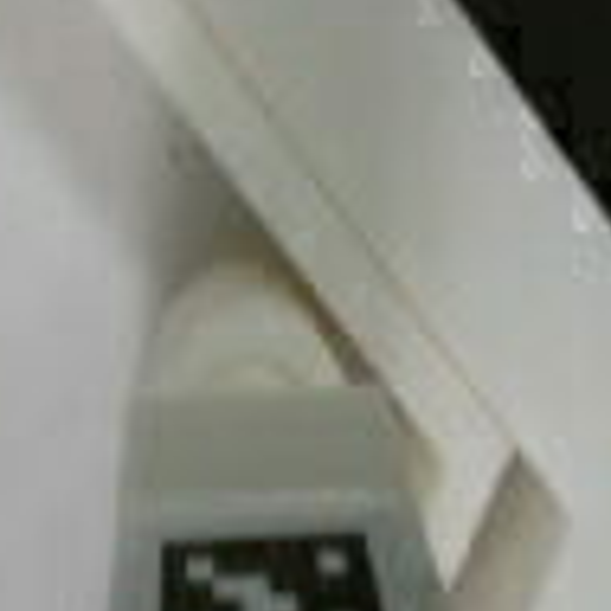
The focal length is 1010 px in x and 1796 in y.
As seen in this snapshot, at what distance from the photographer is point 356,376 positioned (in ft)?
0.46

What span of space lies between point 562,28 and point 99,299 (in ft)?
0.25

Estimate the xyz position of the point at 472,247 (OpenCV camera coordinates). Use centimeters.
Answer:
(2.2, -0.4, 13.6)

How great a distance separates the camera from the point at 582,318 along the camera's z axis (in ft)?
0.46

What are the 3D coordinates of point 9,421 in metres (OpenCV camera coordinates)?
(-0.046, 0.010, 0.154)

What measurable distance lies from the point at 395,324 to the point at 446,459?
13 millimetres

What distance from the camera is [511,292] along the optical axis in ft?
0.45

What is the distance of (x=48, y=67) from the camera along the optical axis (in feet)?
0.50

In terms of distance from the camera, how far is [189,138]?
0.508ft

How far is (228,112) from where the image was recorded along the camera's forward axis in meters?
0.13

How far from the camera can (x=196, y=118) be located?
131mm

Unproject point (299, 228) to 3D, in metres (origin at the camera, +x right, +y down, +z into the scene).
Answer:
(-0.001, -0.006, 0.133)

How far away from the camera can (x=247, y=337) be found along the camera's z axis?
0.469 feet

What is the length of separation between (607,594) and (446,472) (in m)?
0.03

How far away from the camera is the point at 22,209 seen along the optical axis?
5.99 inches

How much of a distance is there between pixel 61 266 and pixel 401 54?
0.06 metres
